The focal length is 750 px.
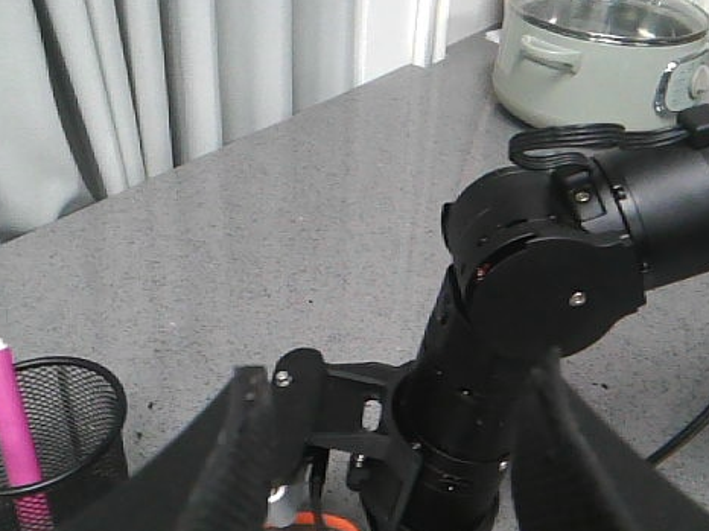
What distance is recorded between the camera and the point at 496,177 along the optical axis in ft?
0.95

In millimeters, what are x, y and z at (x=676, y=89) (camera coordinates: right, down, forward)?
(356, -195, 803)

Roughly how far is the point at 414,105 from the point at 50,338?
1.727 feet

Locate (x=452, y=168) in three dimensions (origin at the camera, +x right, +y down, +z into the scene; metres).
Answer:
(0.106, -0.105, 0.801)

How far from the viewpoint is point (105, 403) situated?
1.366 feet

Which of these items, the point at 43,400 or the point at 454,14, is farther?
the point at 454,14

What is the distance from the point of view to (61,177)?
2.372 feet

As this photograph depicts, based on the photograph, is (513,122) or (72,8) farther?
(513,122)

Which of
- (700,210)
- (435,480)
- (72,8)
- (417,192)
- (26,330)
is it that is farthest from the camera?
(417,192)

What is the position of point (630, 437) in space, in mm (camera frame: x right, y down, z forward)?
(190, 118, 518)

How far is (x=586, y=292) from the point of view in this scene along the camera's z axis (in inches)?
10.09

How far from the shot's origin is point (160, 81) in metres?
0.76

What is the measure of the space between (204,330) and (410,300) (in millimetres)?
165

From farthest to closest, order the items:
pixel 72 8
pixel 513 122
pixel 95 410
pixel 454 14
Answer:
pixel 454 14 > pixel 513 122 > pixel 72 8 > pixel 95 410

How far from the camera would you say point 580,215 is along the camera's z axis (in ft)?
0.85

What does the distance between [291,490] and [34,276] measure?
14.97 inches

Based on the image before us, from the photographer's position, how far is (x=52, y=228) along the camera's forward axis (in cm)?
68.0

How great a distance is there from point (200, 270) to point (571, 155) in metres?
0.42

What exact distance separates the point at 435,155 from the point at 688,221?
0.58m

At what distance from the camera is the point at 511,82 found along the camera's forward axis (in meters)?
0.87

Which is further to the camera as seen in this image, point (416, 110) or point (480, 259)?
point (416, 110)

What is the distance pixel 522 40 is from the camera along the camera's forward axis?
81.4cm

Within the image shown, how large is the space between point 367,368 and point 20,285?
0.37 m
